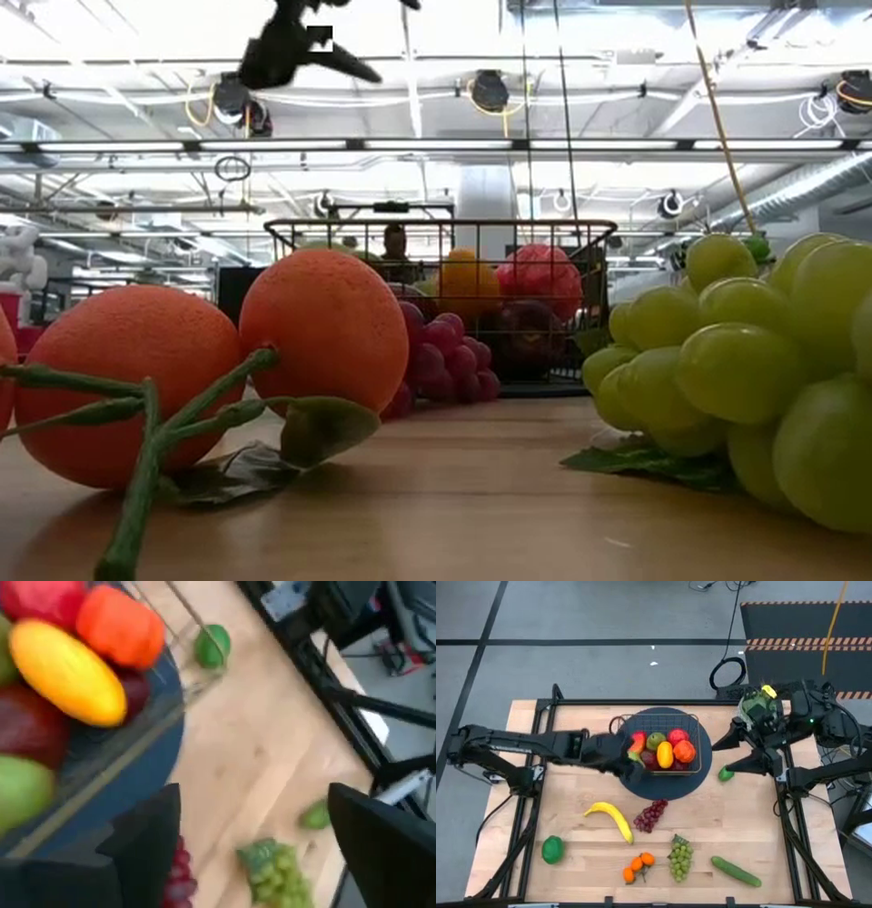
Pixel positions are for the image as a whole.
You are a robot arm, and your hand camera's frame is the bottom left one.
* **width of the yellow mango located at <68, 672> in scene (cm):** 5.0
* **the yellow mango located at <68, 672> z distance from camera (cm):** 21.6
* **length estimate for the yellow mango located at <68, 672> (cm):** 10.4
